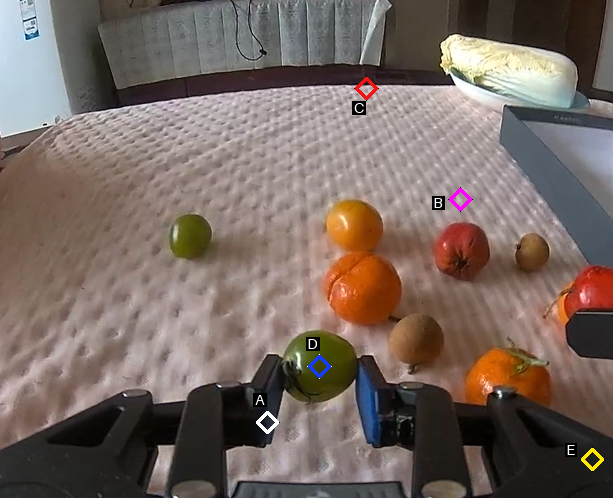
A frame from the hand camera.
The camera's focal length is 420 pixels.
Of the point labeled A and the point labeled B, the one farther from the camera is the point labeled B.
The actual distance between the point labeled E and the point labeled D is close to 10.0 cm.
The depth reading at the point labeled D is 14.5 cm.
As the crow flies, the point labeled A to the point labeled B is 26.5 cm.
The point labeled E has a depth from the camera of 5.5 cm.
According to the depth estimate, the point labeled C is 54.9 cm from the camera.
